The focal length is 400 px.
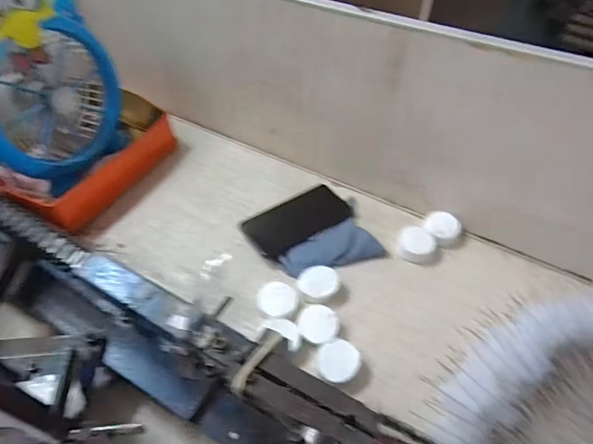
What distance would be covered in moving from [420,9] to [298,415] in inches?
49.52

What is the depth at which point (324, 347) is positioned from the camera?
0.458 metres

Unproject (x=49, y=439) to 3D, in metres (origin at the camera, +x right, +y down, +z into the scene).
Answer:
(-0.202, 0.177, 0.327)

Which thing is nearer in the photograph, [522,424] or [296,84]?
[522,424]

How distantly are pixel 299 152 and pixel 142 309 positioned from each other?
1.324 ft

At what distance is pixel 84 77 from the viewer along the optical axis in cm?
65.8

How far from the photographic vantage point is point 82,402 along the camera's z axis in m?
0.369

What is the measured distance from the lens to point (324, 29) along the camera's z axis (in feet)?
1.683

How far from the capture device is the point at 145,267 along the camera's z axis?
556 mm

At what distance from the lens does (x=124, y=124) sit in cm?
71.1

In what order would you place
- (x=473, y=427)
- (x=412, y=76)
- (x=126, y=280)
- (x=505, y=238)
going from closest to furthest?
1. (x=126, y=280)
2. (x=473, y=427)
3. (x=412, y=76)
4. (x=505, y=238)

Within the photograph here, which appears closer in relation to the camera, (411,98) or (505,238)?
(411,98)

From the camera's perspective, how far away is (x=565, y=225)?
52.2 centimetres

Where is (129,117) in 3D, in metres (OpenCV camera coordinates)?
(-0.295, -0.184, 0.712)

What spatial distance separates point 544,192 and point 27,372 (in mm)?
624

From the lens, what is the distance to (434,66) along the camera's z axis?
47.8cm

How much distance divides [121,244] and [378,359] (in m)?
0.384

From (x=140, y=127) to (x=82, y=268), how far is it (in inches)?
16.53

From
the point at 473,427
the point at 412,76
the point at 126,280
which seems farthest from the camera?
the point at 412,76

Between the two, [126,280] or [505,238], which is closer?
[126,280]

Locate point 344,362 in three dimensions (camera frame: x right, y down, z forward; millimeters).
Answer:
(54, 156, 447)

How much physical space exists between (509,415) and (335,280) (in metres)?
0.235

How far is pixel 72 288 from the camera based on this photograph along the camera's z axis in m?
0.458
